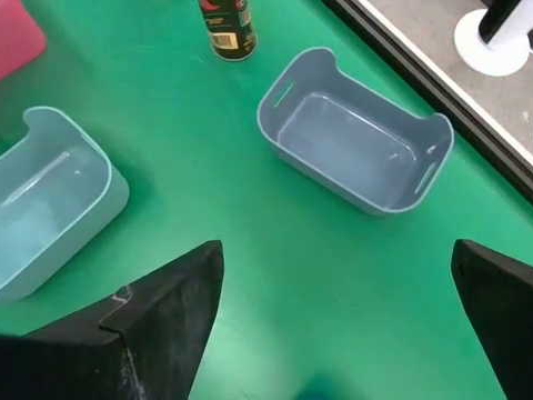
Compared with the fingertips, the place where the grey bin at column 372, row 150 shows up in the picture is higher.
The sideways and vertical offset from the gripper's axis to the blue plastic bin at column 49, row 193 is 0.255 m left and 0.056 m down.
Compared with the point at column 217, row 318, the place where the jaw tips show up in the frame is higher.
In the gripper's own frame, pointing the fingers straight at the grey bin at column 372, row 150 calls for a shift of 0.048 m right and 0.026 m down.
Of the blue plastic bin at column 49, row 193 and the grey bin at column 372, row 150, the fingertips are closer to the grey bin.
